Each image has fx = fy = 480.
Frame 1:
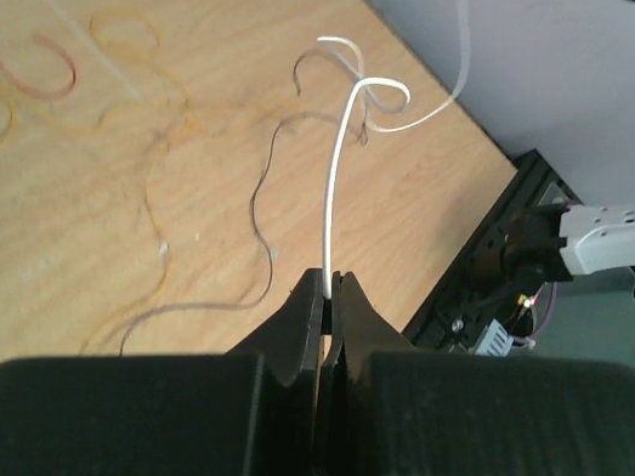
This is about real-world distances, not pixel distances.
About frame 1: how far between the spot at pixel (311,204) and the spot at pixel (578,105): Approx. 48.5 cm
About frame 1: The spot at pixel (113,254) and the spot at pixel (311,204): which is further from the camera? The spot at pixel (311,204)
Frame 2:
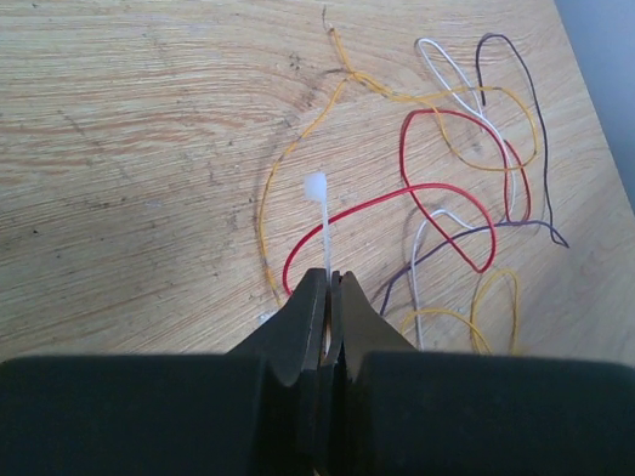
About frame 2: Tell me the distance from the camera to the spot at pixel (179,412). Approx. 3.2 cm
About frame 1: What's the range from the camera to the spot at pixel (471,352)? Approx. 58.8 cm
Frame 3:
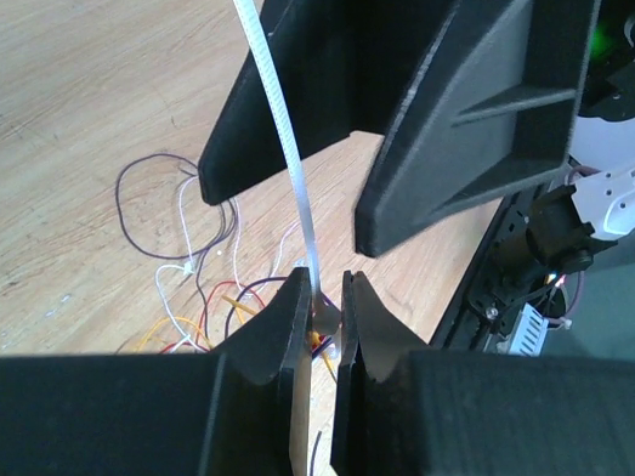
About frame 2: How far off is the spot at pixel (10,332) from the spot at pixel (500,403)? Approx. 14.9 cm
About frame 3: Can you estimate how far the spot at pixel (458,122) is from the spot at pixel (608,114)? Approx. 18.6 cm
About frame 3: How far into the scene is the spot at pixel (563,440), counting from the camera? Approx. 3.0 cm
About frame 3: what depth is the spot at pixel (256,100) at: Approx. 13.5 cm
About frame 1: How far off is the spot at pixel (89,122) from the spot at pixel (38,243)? Approx. 13.9 cm
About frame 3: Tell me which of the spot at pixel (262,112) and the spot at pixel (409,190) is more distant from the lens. The spot at pixel (262,112)
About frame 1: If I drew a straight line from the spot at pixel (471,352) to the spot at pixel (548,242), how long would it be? Approx. 16.7 cm
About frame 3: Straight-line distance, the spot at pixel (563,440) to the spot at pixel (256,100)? Approx. 12.2 cm
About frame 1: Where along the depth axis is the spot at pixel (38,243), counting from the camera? Approx. 42.7 cm
